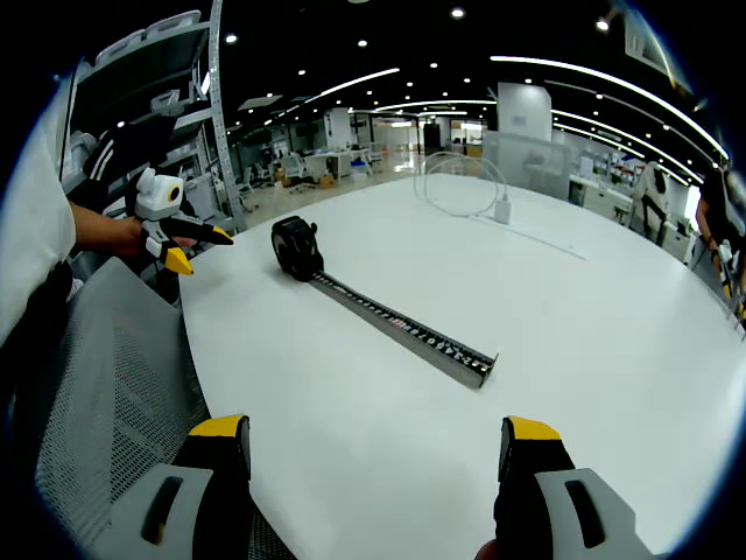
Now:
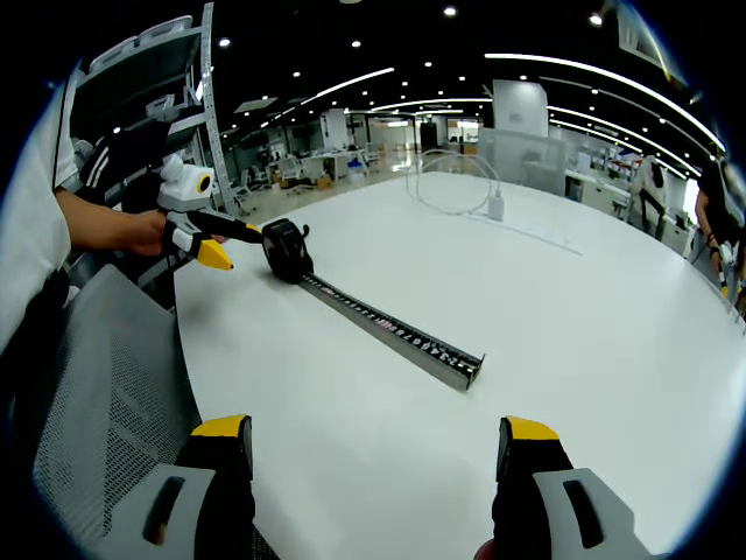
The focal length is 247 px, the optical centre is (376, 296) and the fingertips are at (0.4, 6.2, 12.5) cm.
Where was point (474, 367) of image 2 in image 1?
[487, 366]
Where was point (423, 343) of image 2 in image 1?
[437, 343]
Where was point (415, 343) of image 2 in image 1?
[430, 342]
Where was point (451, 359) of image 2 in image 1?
[465, 359]
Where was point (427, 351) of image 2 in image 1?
[441, 351]
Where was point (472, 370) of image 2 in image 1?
[486, 369]
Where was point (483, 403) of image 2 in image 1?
[493, 401]
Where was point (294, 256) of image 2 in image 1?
[305, 253]
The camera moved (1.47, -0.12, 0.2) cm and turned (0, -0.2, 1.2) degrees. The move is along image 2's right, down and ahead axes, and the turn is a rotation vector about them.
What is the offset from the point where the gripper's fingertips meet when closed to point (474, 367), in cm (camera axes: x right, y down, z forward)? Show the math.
Match in image 1: (487, 366)
Lens distortion: too large to triangulate
Depth by eye ≈ 18.2 cm
Right of the camera ≈ 7.8 cm
Down from the camera ≈ 5.7 cm
From the fingertips = (right, down, depth) - fingertips = (7.8, 5.7, 18.2) - (0.4, 6.2, 12.5) = (7.4, -0.5, 5.7) cm
Between the fingers? no
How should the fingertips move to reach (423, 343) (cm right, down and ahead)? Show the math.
Match in image 1: (437, 343)
Lens distortion: small
With the camera's turn undone = (437, 343) rotated by (0, 0.2, -1.2) degrees = (439, 342)
Disparity in x = 439 - 423 = 16 px
Pixels from centre = 439 - 376 = 63 px
Depth = (focal length · move right - pixels from centre · move ahead) / disparity = (247 · 1.47 - 63 · 0.2) / 16 = (363.09 - 12.6) / 16 = 350.49 / 16 = 21.9 cm
Right of the camera ≈ 4.3 cm
Down from the camera ≈ 4.3 cm
From the fingertips = (right, down, depth) - fingertips = (4.3, 4.3, 21.9) - (0.4, 6.2, 12.5) = (3.9, -1.9, 9.4) cm
Between the fingers? no
